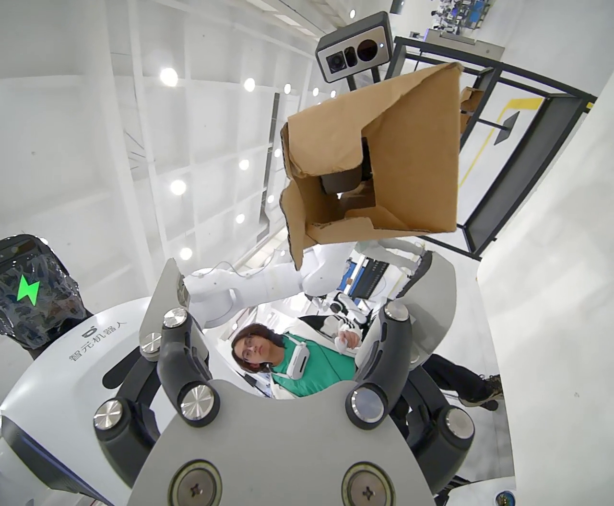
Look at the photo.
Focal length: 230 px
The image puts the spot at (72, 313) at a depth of 41.9 centimetres.
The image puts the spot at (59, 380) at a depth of 26.6 centimetres.
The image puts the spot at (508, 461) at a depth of 84.8 centimetres.
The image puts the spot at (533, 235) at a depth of 33.9 centimetres.
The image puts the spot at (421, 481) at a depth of 4.7 centimetres.
